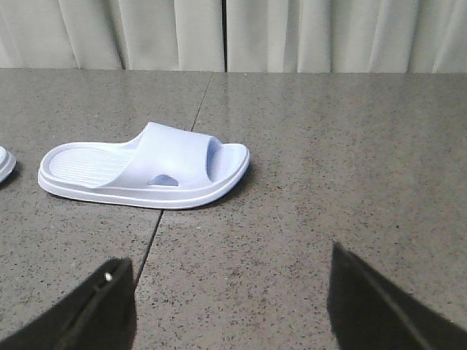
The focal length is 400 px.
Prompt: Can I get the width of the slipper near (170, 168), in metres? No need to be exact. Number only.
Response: 0.09

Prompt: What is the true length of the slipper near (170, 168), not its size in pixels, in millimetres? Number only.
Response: 229

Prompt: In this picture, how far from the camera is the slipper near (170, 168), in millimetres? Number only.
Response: 416

